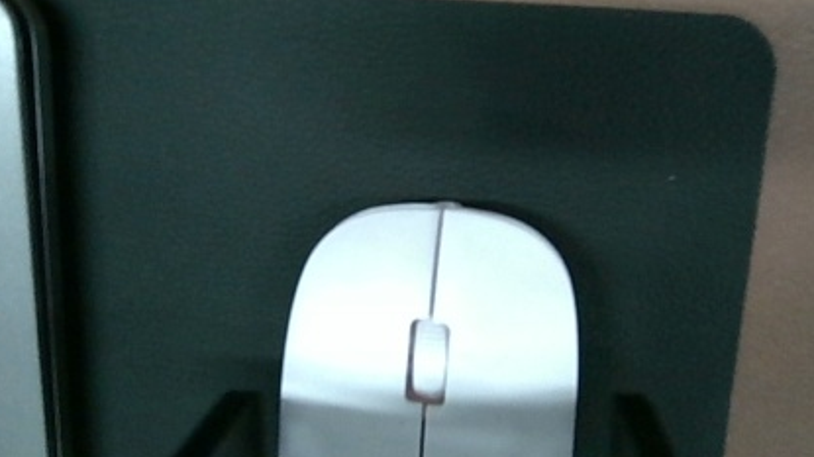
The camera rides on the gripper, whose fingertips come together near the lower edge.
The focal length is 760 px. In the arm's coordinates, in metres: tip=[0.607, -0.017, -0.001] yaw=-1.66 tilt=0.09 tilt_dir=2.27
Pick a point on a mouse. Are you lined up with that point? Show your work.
Mouse: at (430, 399)
Going straight down, the gripper lands at: (435, 450)
Gap right in the image ≈ 0.001 m
Gap up in the image ≈ 0.018 m
Image right, in the arm's axes = (cos(yaw), sin(yaw)) = (cos(-1.66), sin(-1.66)) = (-0.089, -0.996)
Image up, in the arm's axes = (-sin(yaw), cos(yaw)) = (0.996, -0.089)
Move = gap right × image right + gap up × image up = 0.001 × (-0.089, -0.996) + 0.018 × (0.996, -0.089) = (0.018, -0.003) m
New position = tip + move = (0.607, -0.017) + (0.018, -0.003) = (0.625, -0.020) m
Length of the move = √(0.018² + (-0.003)²) = 0.018 m
Lined up (within 0.02 m)? 0.018 < 0.02, so yes
